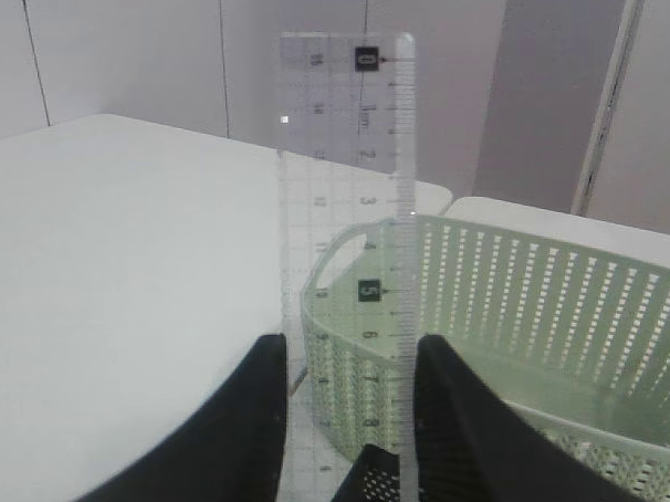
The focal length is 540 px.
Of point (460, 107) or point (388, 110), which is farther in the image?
point (460, 107)

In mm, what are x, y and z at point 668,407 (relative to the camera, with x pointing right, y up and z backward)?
(201, -94, -332)

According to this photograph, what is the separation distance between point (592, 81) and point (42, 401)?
4.656 feet

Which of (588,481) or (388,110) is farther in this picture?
(388,110)

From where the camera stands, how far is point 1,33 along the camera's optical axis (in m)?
0.76

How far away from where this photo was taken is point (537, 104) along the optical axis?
148.4cm

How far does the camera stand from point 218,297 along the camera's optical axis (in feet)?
1.50

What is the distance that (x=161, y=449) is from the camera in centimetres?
7.8

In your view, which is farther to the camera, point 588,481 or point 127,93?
point 127,93

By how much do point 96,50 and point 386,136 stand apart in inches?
37.94

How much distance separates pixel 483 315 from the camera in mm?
400

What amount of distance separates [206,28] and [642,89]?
103.7 centimetres

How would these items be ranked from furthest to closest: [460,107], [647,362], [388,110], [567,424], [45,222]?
[460,107]
[45,222]
[647,362]
[567,424]
[388,110]

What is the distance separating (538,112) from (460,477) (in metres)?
1.56

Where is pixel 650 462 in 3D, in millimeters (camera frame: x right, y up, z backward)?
(122, -82, -213)

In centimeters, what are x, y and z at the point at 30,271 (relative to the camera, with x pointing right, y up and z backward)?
(-26.7, -1.8, -48.5)

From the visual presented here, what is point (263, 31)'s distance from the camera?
54.78 inches

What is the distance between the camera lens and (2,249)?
0.52 meters

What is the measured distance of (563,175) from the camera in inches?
58.79

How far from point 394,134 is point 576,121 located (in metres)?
1.49

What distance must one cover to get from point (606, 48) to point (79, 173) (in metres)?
1.24

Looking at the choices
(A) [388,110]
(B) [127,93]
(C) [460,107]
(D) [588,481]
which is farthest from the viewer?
(C) [460,107]

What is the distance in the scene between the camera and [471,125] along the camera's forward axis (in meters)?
1.65
